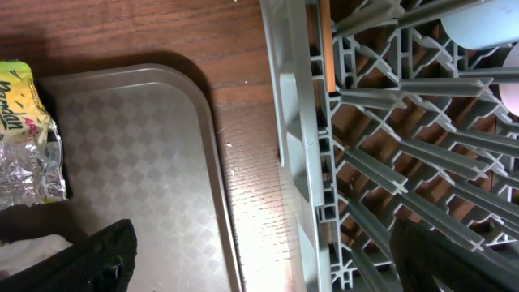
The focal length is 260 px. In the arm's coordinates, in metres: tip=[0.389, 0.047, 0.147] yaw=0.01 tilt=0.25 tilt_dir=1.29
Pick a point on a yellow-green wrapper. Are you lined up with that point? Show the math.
Yellow-green wrapper: at (17, 96)
Where the gripper would land: (245, 151)
Error right in the image: about -0.176 m
Error up in the image: about 0.050 m
Image right, in the arm's axes = (cos(yaw), sin(yaw)) = (cos(0.01), sin(0.01)) = (1.000, 0.010)
Image up, in the arm's axes = (-sin(yaw), cos(yaw)) = (-0.010, 1.000)
Move = error right * image right + error up * image up = -0.176 * (1.000, 0.010) + 0.050 * (-0.010, 1.000) = (-0.176, 0.048) m
Target = tip + move = (0.389, 0.047) + (-0.176, 0.048) = (0.213, 0.095) m
Distance to move = sqrt((-0.176)^2 + 0.048^2) = 0.182 m
Lined up (within 0.02 m)? 0.182 >= 0.02, so no
